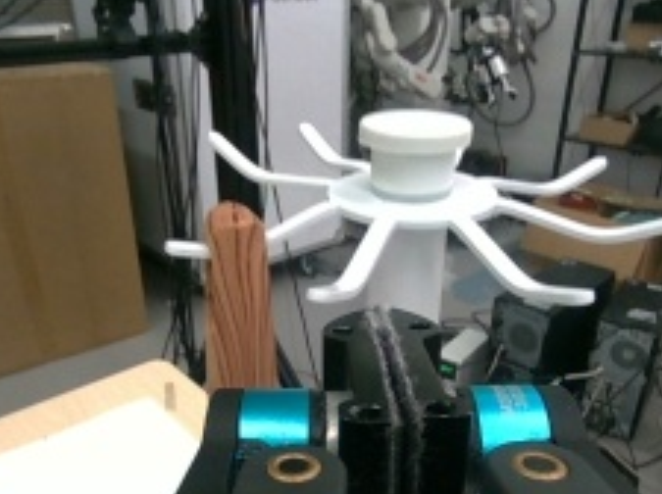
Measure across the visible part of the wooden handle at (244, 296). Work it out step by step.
Physical size: about 1.3 cm
Edge pixels: (207, 296), (269, 296)
Size in pixels = 269 - 207 = 62 px
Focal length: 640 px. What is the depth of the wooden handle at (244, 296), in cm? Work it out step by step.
Depth = focal length * physical size / size in pixels = 640 * 1.3 / 62 = 13.4 cm
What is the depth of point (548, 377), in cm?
170.6
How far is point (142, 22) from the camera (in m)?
1.327
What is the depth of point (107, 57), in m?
1.265
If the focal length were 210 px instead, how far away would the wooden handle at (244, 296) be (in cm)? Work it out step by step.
Depth = focal length * physical size / size in pixels = 210 * 1.3 / 62 = 4.4 cm
